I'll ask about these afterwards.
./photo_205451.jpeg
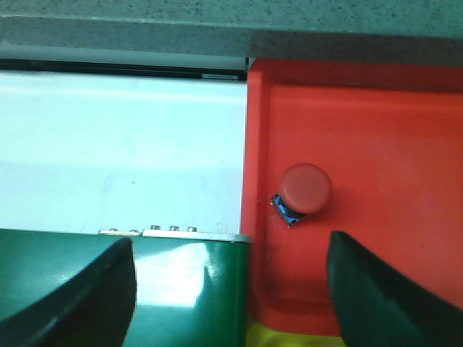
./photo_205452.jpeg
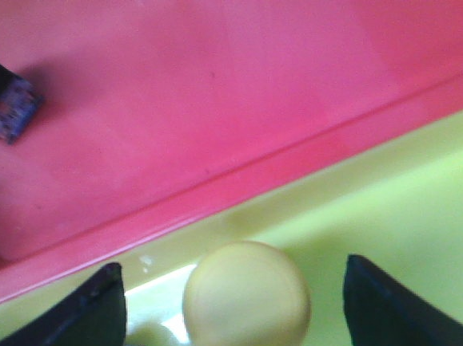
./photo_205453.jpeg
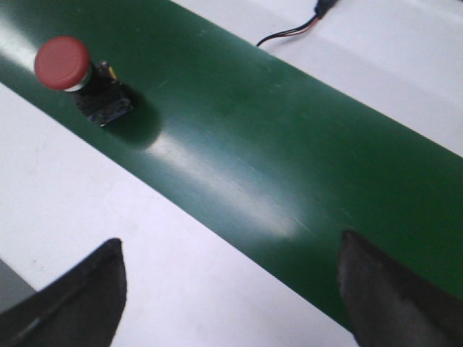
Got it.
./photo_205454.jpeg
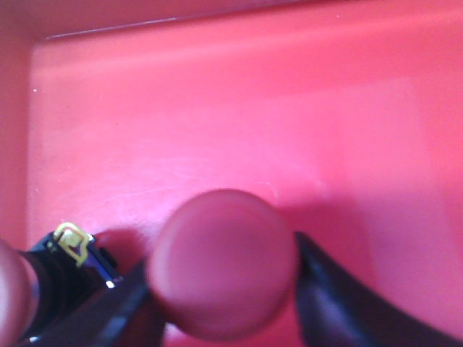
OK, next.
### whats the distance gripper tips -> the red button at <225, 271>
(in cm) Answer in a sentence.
The gap is 3.6 cm.

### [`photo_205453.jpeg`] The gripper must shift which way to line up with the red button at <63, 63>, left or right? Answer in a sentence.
It's left for the red button at <63, 63>.

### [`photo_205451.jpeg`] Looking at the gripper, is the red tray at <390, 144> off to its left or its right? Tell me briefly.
right

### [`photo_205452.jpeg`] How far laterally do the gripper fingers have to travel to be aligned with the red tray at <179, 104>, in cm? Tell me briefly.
3.3 cm left or so.

